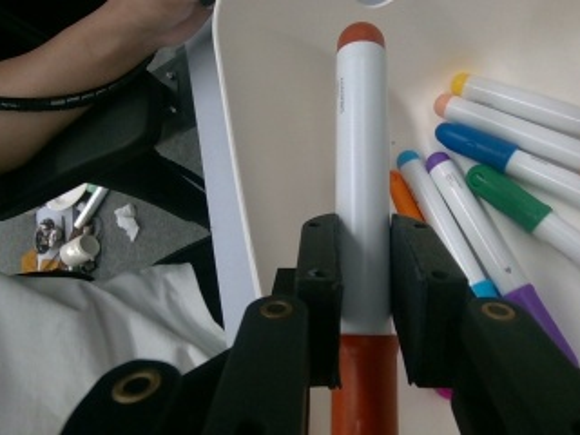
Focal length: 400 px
[request] What's the camera depth reading for point (37, 95)?
[reply] Point (37, 95) lies at roughly 345 mm from the camera.
[request] Point (187, 252) is how far from point (118, 113)?
[reply] The real-world distance between point (118, 113) and point (187, 252) is approximately 213 mm.
[request] Which of the two, point (218, 60) or point (28, 327), is further from the camera?
[reply] Of point (218, 60) and point (28, 327), the more remote from the camera is point (28, 327).
[request] Estimate how far from the lens point (187, 252) is.
[reply] From where the picture was taken, point (187, 252) is about 520 mm away.
[request] Which sits in front relative to the camera, point (77, 196) or point (37, 100)?
[reply] The nearer to the camera, of point (77, 196) and point (37, 100), is point (37, 100).
